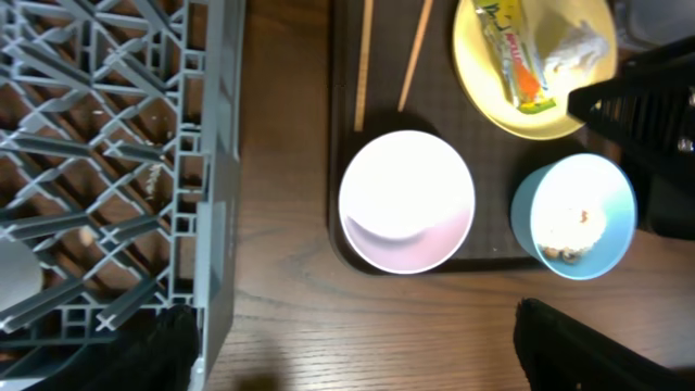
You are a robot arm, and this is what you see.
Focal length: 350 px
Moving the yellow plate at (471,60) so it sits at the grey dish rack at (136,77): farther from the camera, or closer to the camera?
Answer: closer
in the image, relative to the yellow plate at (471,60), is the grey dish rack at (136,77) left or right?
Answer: left
